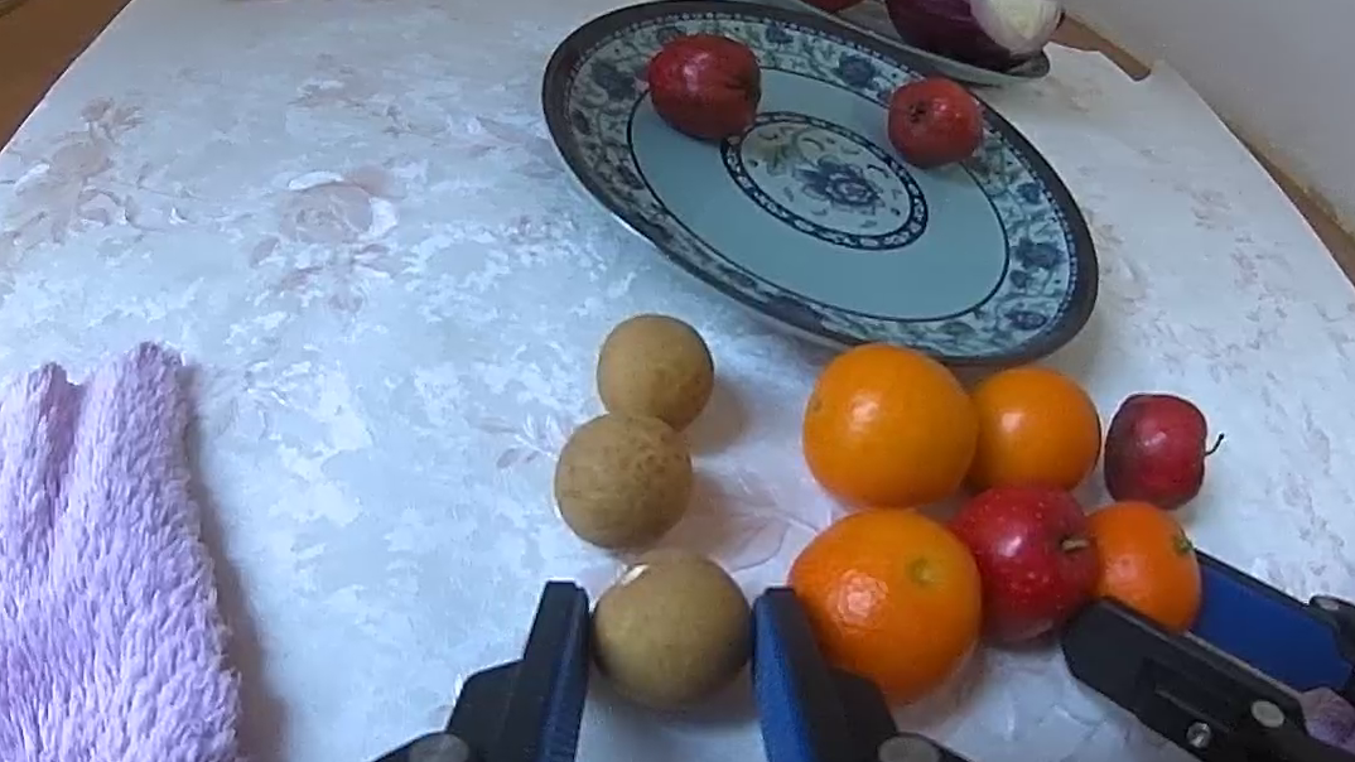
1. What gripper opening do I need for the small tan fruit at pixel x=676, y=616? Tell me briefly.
Approximately 2.4 cm.
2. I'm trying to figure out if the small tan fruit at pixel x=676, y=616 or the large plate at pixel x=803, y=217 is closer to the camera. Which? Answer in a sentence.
Pretty sure it's the small tan fruit.
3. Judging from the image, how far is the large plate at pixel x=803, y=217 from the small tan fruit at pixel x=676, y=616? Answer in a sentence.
That's roughly 13.3 cm.
